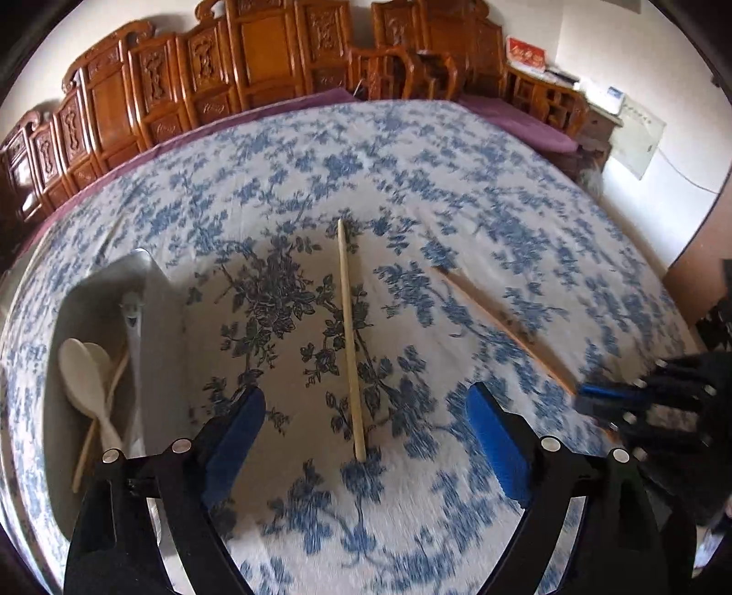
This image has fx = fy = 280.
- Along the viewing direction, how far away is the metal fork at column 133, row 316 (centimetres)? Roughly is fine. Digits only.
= 16
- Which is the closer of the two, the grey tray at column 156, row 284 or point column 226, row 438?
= point column 226, row 438
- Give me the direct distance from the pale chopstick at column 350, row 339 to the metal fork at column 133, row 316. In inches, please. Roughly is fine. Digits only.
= 7
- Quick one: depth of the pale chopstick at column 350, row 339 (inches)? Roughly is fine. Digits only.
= 7
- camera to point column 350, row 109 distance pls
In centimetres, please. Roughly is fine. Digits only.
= 44
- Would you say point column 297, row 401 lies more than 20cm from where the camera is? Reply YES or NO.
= NO
